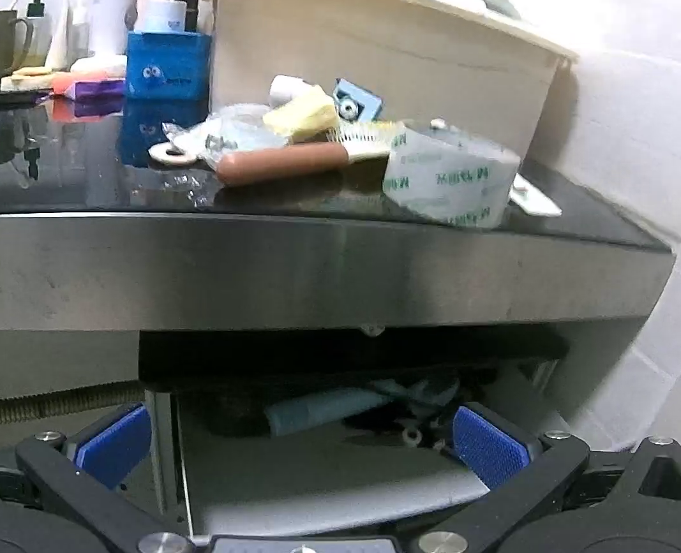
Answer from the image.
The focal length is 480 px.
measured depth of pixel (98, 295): 0.23 m
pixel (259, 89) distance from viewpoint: 0.42 m
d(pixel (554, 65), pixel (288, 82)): 0.32 m
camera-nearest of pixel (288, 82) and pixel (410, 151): pixel (410, 151)
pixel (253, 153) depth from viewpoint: 0.26 m
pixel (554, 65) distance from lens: 0.47 m
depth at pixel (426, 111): 0.47 m
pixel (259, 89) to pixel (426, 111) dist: 0.18 m
